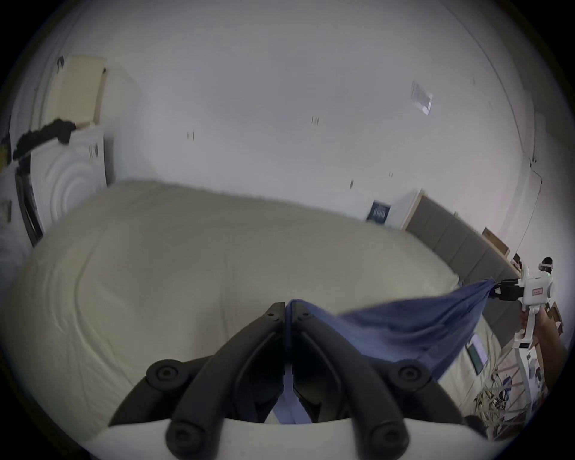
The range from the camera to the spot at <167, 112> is 62.5 centimeters.
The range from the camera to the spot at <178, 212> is 56.5 centimeters.
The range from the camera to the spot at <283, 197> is 98.8 centimeters.
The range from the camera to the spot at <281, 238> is 60.8 centimeters.
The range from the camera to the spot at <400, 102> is 70.7 centimeters.
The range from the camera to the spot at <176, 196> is 66.2 centimeters.
